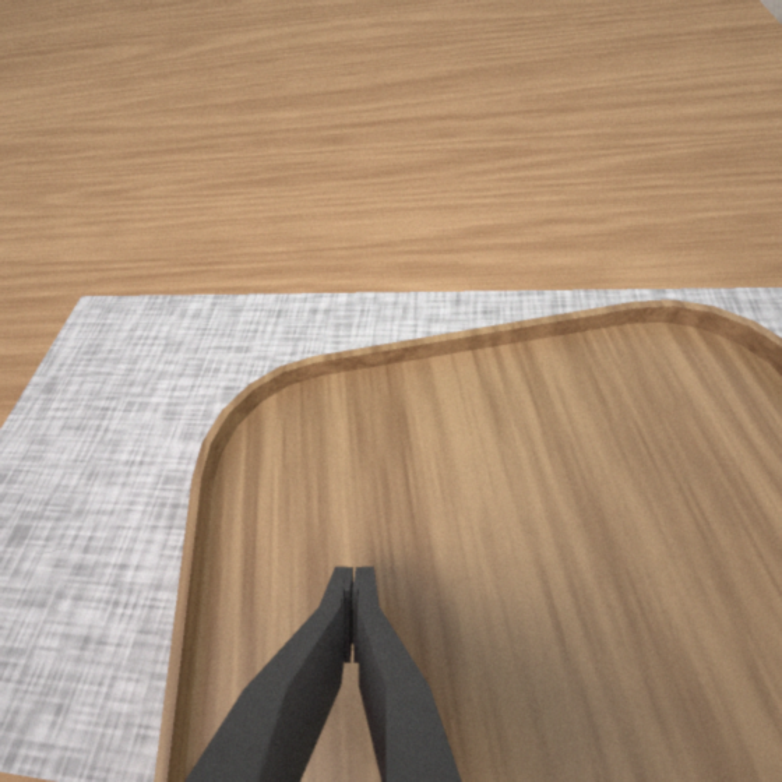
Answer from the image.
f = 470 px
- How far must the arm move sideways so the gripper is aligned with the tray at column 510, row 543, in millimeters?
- Something like 59 millimeters to the right.
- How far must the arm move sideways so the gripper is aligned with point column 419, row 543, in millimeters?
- Something like 24 millimeters to the right.
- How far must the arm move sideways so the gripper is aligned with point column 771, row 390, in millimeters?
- Something like 178 millimeters to the right.
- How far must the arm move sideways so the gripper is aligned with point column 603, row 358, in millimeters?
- Something like 114 millimeters to the right.
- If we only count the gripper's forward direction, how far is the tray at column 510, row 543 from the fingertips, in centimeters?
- 2.5 centimeters ahead.
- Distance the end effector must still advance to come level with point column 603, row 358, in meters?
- I'd say 0.070 meters.
